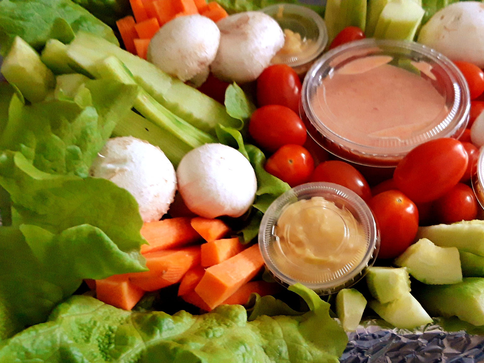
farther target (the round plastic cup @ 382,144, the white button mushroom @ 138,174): the round plastic cup
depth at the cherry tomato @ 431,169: 30.3 centimetres
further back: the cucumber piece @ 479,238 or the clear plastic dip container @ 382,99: the clear plastic dip container
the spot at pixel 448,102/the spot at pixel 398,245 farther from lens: the spot at pixel 448,102
